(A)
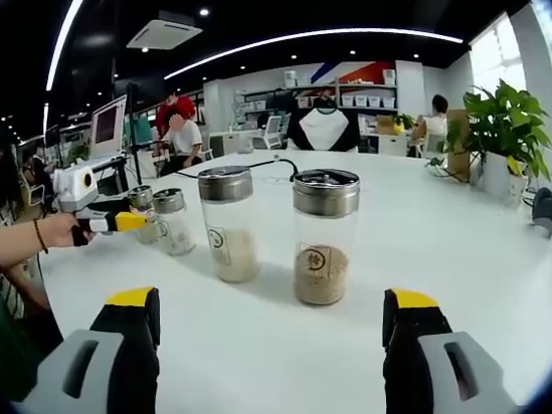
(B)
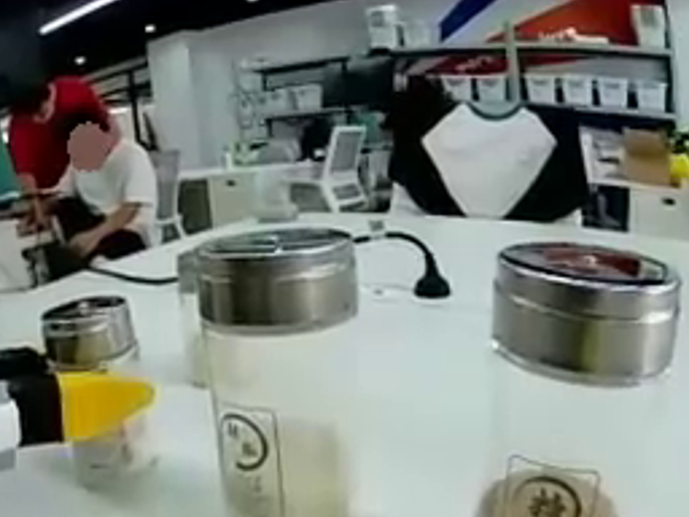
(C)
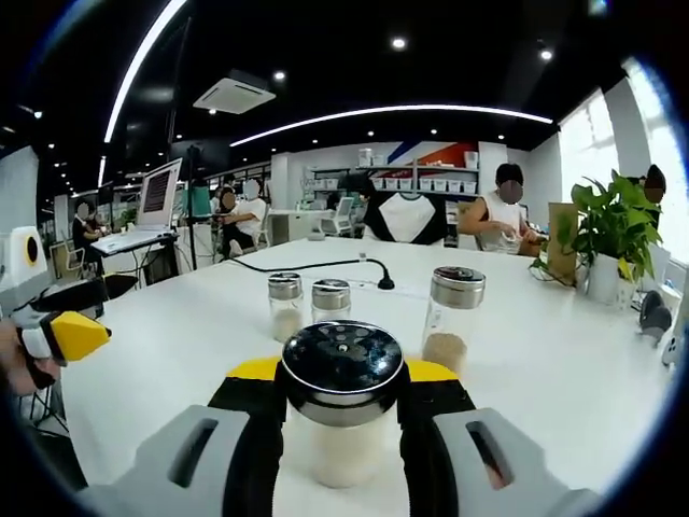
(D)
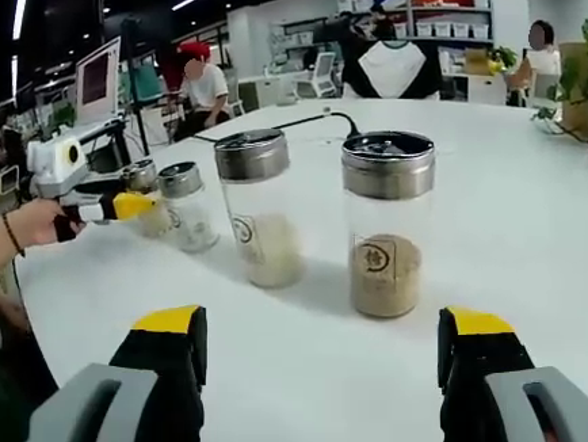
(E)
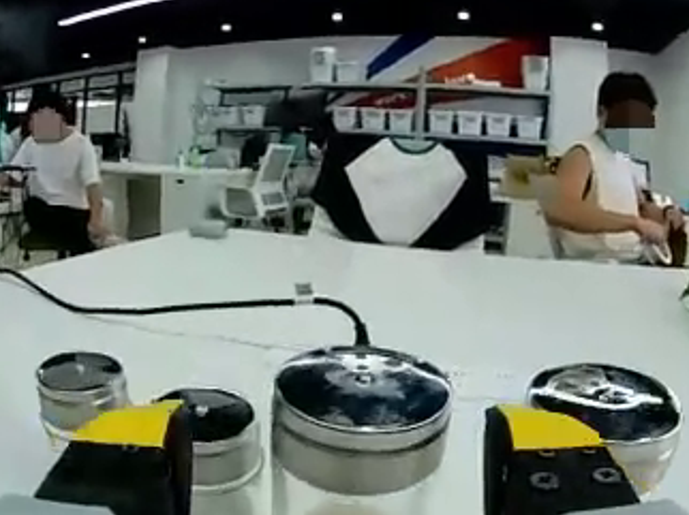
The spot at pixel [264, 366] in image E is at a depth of 39cm.
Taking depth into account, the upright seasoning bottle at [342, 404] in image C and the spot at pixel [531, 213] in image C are 524cm apart.
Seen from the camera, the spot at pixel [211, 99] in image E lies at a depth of 533cm.
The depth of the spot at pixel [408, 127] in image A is 240cm.
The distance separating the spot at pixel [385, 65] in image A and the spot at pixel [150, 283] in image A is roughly 559cm.
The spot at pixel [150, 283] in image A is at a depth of 22cm.
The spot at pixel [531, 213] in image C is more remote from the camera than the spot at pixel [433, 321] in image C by 323cm.
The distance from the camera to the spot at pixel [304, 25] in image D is 459cm.
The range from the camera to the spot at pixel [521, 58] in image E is 441cm.
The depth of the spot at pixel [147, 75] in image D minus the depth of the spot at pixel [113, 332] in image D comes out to 135cm.
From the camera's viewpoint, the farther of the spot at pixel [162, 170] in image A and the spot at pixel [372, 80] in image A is the spot at pixel [372, 80] in image A.
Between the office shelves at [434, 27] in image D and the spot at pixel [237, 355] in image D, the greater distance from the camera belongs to the office shelves at [434, 27] in image D.
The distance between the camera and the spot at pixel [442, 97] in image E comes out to 466cm.
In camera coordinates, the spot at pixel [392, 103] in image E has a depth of 483cm.
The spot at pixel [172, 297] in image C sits 39cm from the camera.
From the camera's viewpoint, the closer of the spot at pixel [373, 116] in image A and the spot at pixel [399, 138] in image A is the spot at pixel [399, 138] in image A.
